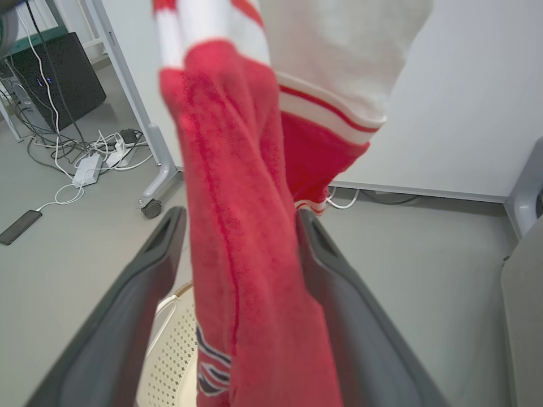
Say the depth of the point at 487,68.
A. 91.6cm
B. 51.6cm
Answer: B
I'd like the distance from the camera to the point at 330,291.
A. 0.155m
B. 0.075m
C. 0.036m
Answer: B
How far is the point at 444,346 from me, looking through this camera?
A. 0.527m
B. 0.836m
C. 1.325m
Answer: A
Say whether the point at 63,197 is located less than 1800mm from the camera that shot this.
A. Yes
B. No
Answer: A
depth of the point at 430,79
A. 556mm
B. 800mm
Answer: A
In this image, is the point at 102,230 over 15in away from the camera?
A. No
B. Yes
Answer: B
